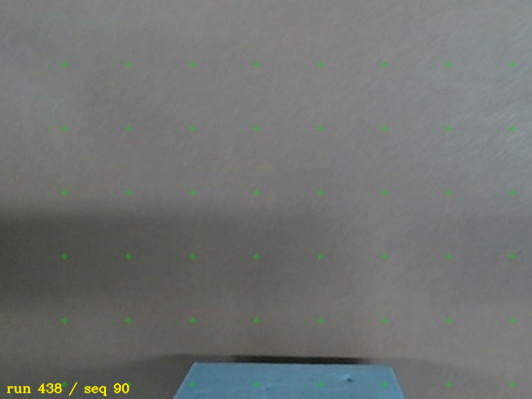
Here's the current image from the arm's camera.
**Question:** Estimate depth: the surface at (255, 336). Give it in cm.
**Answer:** 20.3cm

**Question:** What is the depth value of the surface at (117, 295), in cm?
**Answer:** 20.7cm

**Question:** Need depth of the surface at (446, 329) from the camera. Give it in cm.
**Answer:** 19.6cm

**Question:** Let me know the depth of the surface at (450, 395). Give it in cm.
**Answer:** 19.7cm

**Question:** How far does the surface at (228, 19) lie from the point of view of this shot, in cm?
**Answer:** 20.0cm

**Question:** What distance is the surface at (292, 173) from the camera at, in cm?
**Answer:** 19.9cm

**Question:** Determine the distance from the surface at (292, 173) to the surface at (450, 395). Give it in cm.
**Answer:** 9.1cm

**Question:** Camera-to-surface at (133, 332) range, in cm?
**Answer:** 20.7cm

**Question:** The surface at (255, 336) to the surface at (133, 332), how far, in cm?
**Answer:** 4.1cm

